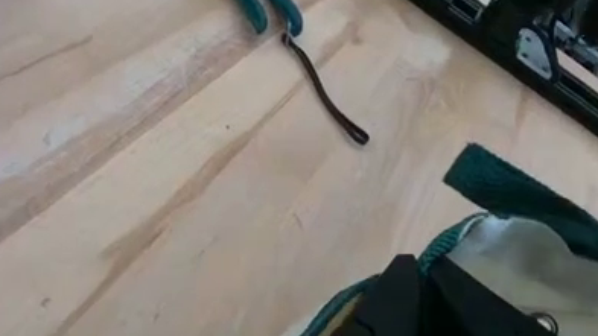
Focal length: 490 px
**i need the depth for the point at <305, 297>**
The depth is 271 mm.

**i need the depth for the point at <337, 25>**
The depth is 474 mm.

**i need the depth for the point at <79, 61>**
The depth is 321 mm.

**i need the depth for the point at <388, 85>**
The depth is 443 mm.

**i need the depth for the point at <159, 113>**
The depth is 318 mm.

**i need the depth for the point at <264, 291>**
The depth is 264 mm.

